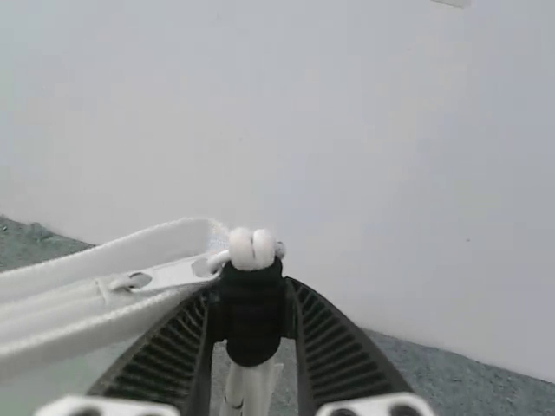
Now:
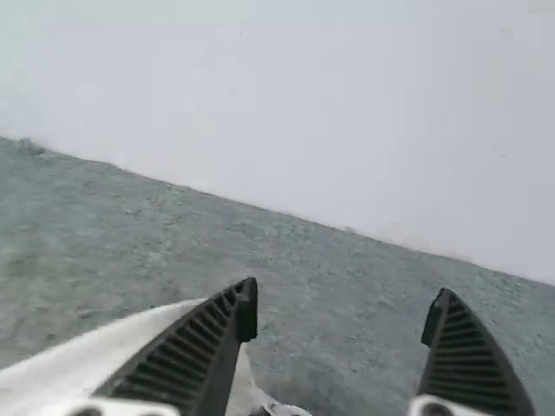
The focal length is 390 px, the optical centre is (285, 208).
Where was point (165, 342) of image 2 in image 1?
on the gripper
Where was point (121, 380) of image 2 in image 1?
on the gripper
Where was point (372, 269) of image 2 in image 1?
hidden
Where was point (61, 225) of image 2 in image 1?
hidden
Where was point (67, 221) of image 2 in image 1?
hidden
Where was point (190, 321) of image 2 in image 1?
on the gripper
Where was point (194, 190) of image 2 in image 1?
hidden
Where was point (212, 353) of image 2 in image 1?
on the gripper
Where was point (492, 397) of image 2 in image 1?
on the gripper
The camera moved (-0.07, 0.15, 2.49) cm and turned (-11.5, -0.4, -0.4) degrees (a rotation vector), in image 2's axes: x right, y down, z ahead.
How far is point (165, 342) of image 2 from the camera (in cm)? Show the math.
In image 1: it moves with the camera, so can't triangulate
Depth ≈ 9.6 cm
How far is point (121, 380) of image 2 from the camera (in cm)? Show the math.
In image 1: it moves with the camera, so can't triangulate
Depth ≈ 8.2 cm
